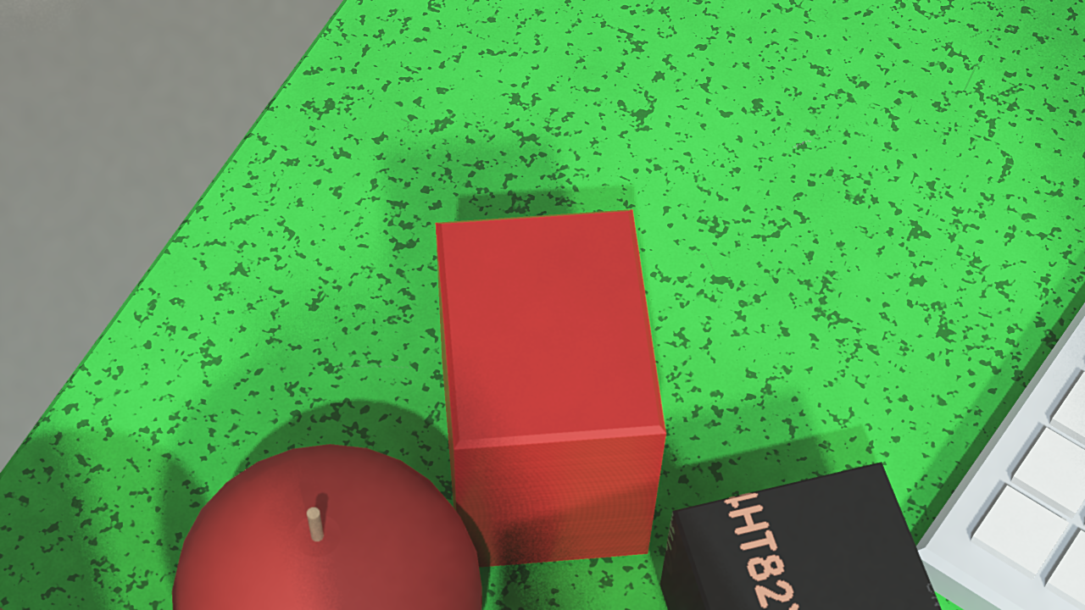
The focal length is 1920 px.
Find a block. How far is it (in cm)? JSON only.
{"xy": [549, 385], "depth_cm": 40.4}
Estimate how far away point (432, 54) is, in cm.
53.0
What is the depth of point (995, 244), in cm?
50.0
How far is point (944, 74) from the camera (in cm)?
53.0
